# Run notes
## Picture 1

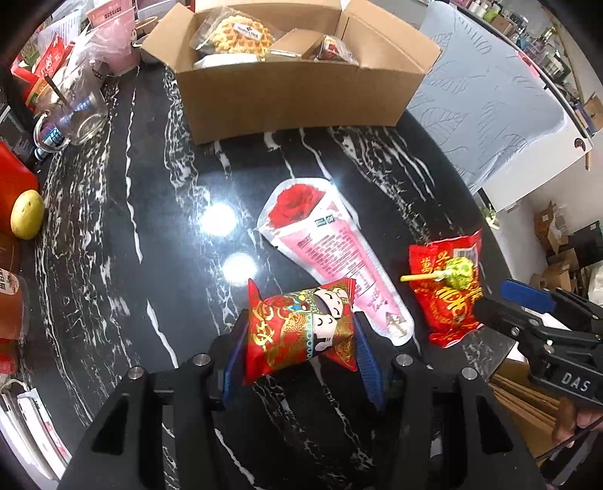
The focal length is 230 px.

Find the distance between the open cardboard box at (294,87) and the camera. 6.0 in
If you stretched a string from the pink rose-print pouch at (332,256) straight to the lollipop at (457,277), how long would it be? 3.9 in
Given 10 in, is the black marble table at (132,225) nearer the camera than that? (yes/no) yes
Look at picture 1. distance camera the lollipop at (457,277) 5.7 in
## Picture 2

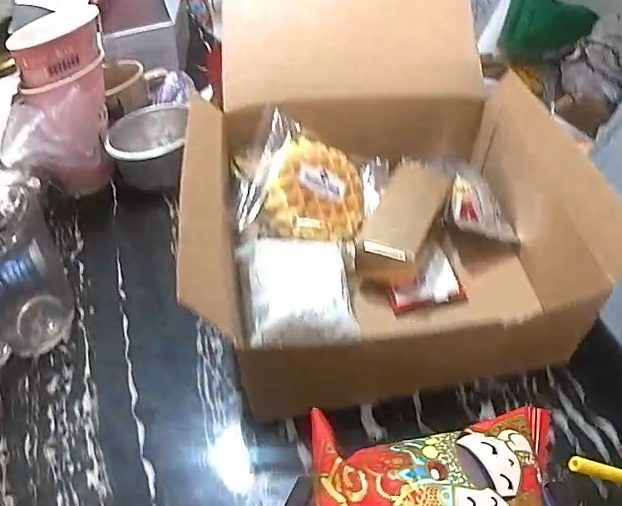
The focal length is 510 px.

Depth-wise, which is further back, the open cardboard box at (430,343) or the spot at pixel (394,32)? the spot at pixel (394,32)
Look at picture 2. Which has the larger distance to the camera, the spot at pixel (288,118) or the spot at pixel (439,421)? the spot at pixel (288,118)
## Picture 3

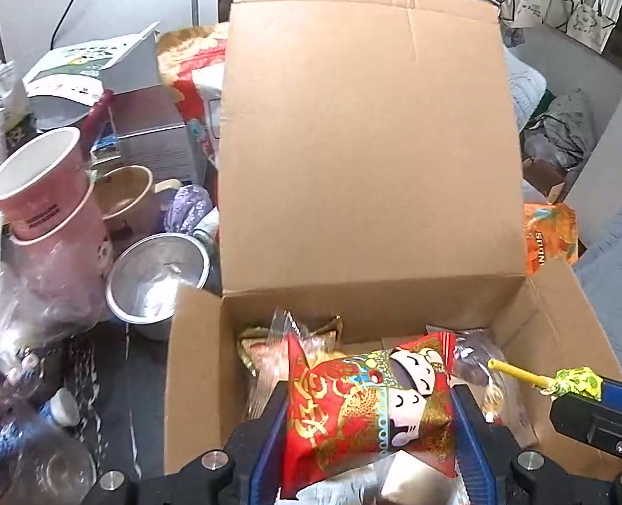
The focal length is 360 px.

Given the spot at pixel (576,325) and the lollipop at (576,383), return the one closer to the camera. the lollipop at (576,383)
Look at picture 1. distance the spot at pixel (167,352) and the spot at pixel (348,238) 6.4 in
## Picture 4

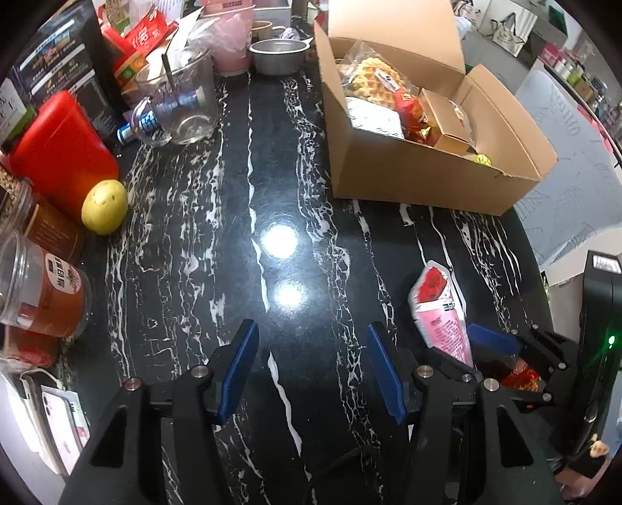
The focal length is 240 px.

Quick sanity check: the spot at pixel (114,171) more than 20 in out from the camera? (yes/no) no
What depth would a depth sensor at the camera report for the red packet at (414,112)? 8.1 in
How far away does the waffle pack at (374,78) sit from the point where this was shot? 8.3 in
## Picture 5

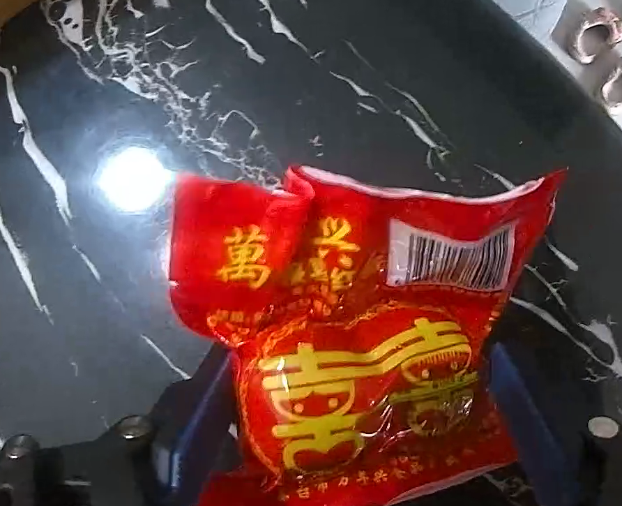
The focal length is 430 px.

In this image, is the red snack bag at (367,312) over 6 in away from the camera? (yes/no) no
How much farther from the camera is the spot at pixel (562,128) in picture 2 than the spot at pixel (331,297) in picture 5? 9.4 in
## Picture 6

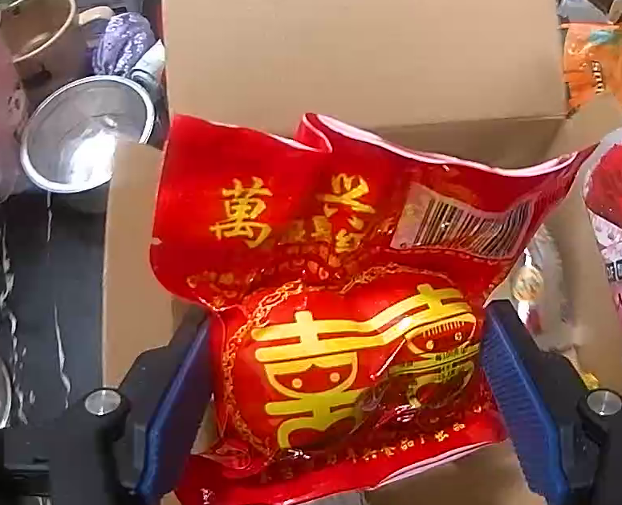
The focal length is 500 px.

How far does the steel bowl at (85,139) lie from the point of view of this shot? 13.1 in
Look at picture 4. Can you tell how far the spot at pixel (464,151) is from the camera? 8.6 in
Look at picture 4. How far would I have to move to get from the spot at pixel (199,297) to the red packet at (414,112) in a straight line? 11.2 in
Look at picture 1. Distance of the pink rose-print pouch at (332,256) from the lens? 6.6 in
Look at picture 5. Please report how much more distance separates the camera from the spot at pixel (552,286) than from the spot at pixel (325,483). 1.3 in
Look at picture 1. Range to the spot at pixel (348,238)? 6.8 in
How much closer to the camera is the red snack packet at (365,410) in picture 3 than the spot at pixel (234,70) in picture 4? 7.9 in
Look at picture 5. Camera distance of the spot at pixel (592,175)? 5.2 in
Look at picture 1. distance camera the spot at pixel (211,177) 7.2 in
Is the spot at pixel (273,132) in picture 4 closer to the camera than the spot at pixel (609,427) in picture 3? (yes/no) no
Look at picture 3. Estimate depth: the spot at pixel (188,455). 5.8 in
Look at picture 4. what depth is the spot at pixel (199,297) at 7.1 in
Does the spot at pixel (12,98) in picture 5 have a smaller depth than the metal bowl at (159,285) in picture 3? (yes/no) yes
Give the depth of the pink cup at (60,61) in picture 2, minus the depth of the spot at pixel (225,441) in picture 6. 10.6 in
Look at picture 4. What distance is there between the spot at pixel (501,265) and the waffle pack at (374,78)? 10.5 in
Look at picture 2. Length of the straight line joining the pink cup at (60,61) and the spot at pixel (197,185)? 8.1 in
